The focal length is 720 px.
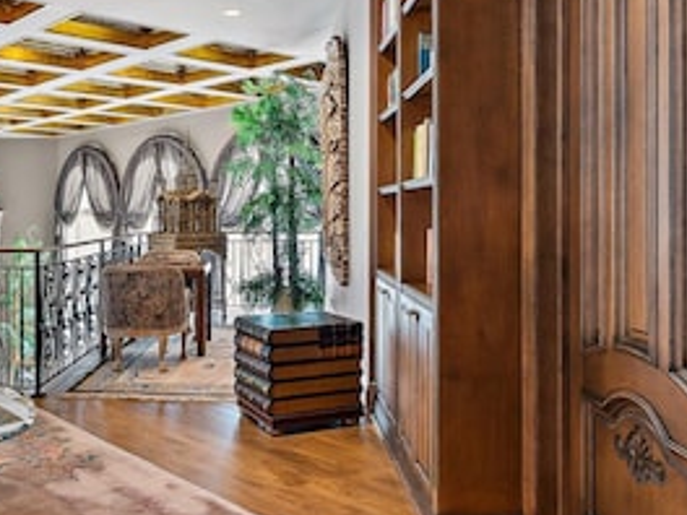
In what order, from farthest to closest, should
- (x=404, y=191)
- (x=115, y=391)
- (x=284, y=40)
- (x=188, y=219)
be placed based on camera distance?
(x=188, y=219), (x=284, y=40), (x=115, y=391), (x=404, y=191)

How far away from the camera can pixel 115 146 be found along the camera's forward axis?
1106 centimetres

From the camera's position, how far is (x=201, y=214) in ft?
23.6

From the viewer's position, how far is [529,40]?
233cm

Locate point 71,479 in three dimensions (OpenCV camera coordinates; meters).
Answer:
(-1.15, 0.93, 2.94)

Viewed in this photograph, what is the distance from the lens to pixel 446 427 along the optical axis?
2.42 metres

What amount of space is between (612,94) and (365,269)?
221 cm

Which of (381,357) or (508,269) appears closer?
(508,269)

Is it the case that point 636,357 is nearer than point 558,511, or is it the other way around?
point 636,357

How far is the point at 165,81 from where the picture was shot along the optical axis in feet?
24.1

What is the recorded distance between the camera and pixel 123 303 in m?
5.15

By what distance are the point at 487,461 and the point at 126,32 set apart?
4602 millimetres

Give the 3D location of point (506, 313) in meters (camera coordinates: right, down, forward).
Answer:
(0.50, 0.17, 2.41)

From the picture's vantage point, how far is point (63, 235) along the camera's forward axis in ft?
40.3

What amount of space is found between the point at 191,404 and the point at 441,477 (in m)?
2.18

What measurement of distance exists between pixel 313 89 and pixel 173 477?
345cm

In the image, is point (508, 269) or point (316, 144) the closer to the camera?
point (508, 269)

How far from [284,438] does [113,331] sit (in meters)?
2.15

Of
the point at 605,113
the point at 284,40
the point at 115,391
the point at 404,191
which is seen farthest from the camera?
the point at 284,40

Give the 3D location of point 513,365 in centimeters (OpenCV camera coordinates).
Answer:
(53, 34, 242)

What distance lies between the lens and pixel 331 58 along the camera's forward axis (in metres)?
4.60

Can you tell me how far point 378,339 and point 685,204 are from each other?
2218 millimetres

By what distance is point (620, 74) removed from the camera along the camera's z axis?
6.53 ft
